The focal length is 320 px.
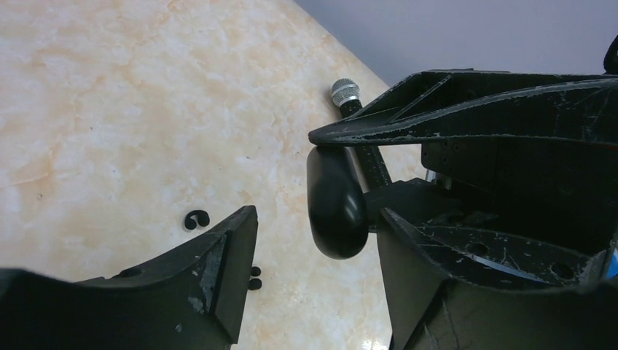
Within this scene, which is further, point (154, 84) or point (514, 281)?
point (154, 84)

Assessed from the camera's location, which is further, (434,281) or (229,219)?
(229,219)

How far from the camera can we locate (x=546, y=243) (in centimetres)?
13.3

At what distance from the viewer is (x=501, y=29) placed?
600 millimetres

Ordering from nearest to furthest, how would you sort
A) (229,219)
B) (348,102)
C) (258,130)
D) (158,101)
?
(229,219), (158,101), (258,130), (348,102)

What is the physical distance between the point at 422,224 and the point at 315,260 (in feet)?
0.95

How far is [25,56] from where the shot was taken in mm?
336

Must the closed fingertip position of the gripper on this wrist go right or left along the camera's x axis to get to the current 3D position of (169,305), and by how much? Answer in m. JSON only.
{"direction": "left", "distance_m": 0.029}

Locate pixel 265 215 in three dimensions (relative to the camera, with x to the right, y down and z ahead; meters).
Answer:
(-0.063, 0.053, 0.412)

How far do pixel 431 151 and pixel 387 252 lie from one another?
0.10 metres

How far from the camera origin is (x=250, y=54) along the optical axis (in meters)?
0.51

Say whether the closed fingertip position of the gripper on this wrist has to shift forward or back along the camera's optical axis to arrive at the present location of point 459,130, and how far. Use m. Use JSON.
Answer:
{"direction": "back", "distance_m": 0.018}

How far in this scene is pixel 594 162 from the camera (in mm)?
121

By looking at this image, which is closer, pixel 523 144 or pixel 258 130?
pixel 523 144

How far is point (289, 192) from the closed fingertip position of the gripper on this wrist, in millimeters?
299

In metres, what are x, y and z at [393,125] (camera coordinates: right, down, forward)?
(0.035, -0.022, 0.141)

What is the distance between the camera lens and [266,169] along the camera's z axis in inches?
17.36

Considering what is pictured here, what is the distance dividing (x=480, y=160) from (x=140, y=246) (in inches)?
12.58

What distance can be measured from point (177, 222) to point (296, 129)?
0.23 meters

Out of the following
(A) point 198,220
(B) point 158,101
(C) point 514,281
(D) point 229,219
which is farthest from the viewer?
(B) point 158,101

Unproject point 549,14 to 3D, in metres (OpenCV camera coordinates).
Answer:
(0.421, -0.287, 0.558)

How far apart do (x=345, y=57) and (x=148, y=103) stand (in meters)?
0.41

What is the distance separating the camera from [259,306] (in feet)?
1.18

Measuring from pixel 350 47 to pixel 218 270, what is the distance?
0.72 metres

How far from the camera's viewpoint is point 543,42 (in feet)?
1.94

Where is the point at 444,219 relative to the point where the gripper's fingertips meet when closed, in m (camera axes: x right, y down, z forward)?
(0.064, 0.003, 0.006)

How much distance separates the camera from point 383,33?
683 millimetres
